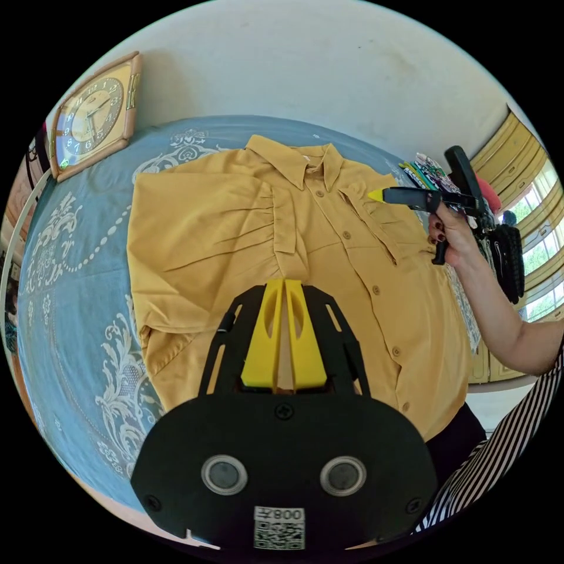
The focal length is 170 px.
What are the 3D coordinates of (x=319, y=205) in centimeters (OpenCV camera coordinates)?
(6.7, -14.6, 27.6)

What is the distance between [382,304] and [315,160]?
362mm

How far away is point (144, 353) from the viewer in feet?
0.419

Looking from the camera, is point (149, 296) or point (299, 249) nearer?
point (149, 296)

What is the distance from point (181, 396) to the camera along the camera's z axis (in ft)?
0.423

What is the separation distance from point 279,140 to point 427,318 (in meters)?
0.551

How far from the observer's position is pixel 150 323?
131mm

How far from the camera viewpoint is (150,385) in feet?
0.415

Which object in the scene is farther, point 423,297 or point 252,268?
point 423,297

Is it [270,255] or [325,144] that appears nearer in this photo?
[270,255]

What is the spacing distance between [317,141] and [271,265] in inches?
18.30

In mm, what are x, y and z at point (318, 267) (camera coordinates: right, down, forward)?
(50, -26, 231)

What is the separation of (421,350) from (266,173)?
1.455 ft

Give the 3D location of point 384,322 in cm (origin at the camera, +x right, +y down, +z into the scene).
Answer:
(16.1, 5.8, 22.8)

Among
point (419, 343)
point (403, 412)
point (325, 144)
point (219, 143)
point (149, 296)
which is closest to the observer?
point (149, 296)

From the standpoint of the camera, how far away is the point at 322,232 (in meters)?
0.255

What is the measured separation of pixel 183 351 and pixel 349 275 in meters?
0.243

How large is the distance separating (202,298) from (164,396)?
11.8 centimetres

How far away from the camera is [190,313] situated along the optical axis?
0.151m

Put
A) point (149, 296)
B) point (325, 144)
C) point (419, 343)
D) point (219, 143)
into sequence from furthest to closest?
point (325, 144), point (219, 143), point (419, 343), point (149, 296)

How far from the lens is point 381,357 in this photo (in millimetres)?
209

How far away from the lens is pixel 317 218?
0.264 m

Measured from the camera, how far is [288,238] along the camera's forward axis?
8.87 inches
